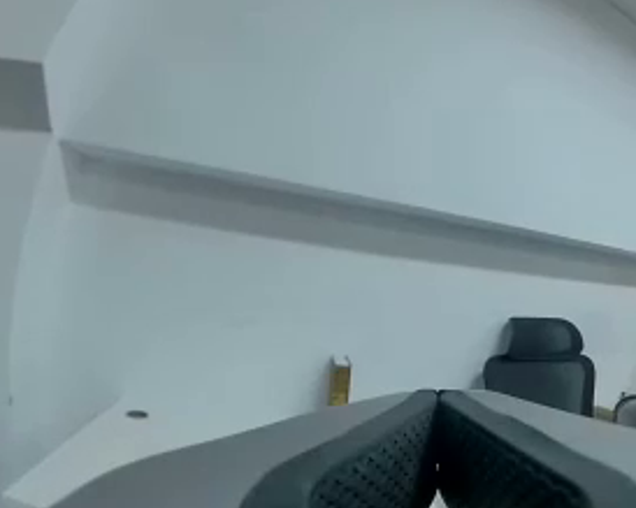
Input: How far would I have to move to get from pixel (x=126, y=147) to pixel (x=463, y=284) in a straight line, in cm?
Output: 115.9 cm.
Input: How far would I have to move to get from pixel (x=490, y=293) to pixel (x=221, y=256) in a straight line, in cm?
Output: 95.0 cm.
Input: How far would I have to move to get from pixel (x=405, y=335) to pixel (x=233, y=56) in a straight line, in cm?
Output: 105.4 cm.
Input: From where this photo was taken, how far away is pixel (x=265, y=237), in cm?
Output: 113.8 cm.
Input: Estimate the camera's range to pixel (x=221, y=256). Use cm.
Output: 112.1 cm.
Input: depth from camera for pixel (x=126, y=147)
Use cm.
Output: 96.2 cm.
